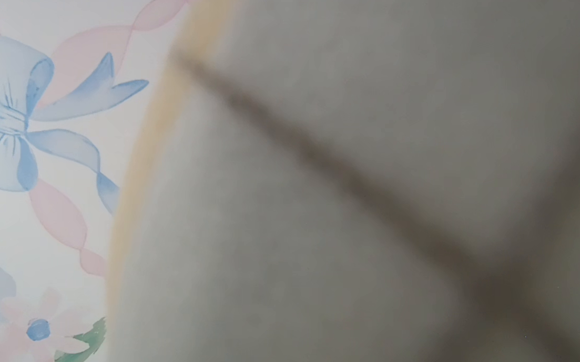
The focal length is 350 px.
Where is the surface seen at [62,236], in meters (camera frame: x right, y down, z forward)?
(-0.267, 0.061, 0.377)

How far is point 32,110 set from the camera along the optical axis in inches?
12.96

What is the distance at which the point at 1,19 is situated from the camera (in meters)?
0.298

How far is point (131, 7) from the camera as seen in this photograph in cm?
34.8

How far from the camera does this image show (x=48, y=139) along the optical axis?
343 mm

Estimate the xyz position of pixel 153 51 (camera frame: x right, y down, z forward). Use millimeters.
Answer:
(-149, -129, 370)

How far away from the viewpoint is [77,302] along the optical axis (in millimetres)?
406

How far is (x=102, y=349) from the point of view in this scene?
440mm

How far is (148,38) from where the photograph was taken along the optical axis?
0.364 m

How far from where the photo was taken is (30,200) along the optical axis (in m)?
0.350

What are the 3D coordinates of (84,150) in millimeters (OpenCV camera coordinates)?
(-228, -32, 363)

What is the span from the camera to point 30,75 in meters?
0.320
